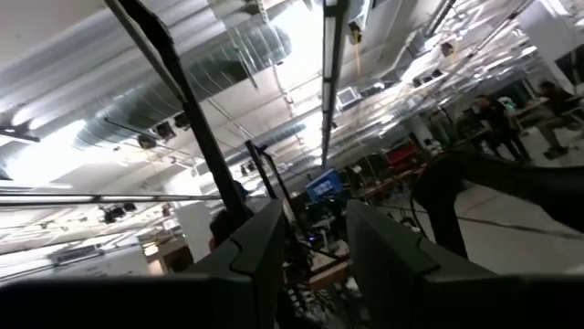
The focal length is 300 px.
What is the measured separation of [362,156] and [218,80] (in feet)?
10.948

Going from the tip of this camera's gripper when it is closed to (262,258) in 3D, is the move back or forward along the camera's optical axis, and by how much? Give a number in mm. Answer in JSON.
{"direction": "back", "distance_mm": 45}

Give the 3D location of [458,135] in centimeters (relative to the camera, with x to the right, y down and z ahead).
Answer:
(295.8, -46.2, 519.3)

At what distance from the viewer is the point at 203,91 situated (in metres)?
2.728

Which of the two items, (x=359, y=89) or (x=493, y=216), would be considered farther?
(x=359, y=89)

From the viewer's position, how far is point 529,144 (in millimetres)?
4904

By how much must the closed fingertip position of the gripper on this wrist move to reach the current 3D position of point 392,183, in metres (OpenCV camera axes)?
(1.810, 0.359, 5.166)

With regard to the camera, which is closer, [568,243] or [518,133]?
[568,243]

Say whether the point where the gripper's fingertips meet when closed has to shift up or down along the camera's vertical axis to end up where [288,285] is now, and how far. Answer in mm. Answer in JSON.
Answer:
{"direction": "down", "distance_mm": 842}

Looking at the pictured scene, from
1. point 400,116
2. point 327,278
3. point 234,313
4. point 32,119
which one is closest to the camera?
point 234,313

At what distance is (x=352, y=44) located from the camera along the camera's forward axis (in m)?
3.651

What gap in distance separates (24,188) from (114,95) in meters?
1.439

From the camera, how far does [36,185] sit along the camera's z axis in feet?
9.343

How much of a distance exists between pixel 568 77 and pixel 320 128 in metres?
3.334

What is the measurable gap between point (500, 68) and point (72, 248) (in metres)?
7.673

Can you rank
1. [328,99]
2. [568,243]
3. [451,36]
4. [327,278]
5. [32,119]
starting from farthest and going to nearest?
[451,36] > [328,99] > [568,243] > [32,119] > [327,278]

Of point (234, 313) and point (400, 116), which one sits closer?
point (234, 313)

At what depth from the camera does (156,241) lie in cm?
511.4

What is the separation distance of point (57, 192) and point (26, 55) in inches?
76.35

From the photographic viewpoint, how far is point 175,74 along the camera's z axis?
2.444 ft

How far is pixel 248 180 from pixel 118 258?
2.551m

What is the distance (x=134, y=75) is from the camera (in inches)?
88.89

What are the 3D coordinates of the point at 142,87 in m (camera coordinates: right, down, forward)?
(-1.207, -0.609, 2.409)

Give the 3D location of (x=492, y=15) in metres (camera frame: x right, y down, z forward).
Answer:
(3.072, -2.218, 4.472)

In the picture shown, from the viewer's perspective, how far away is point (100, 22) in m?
1.709

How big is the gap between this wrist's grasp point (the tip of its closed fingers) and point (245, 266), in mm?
53

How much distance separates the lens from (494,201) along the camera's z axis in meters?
4.379
